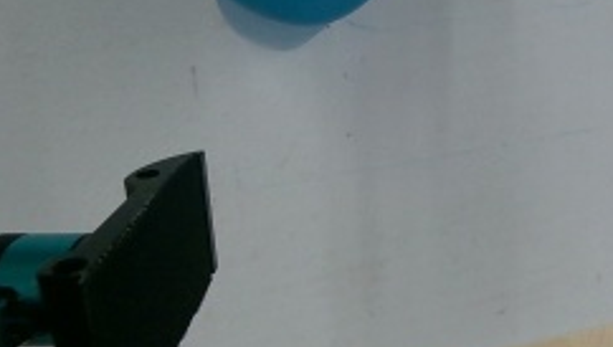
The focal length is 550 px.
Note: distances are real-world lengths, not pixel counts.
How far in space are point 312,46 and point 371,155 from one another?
65 millimetres

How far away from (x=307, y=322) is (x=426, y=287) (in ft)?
0.23

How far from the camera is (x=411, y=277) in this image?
30.9cm

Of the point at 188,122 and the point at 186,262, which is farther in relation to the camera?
the point at 188,122

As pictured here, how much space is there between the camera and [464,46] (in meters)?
0.28

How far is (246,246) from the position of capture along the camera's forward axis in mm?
297

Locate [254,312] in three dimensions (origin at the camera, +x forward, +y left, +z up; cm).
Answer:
(30.4, 2.6, -7.4)

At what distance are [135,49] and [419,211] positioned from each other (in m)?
0.17

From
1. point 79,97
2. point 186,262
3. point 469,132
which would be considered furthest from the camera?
point 469,132

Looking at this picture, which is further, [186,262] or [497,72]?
[497,72]

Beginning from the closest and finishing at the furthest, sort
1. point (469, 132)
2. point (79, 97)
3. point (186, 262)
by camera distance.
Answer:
1. point (186, 262)
2. point (79, 97)
3. point (469, 132)

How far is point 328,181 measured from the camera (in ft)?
0.96

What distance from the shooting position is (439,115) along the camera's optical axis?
29.1 cm

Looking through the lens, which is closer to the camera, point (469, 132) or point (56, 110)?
point (56, 110)

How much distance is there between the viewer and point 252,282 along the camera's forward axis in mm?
301

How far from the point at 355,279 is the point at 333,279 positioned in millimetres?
13

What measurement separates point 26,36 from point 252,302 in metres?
0.17

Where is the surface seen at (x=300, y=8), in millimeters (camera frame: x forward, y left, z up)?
(118, 1, 35)

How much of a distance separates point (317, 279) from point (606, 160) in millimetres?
182

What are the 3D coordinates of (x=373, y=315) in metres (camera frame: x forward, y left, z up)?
(0.311, -0.039, -0.080)

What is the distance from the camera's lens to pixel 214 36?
0.897ft

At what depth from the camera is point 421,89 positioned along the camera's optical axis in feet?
0.94

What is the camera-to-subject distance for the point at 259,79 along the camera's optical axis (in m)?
0.28
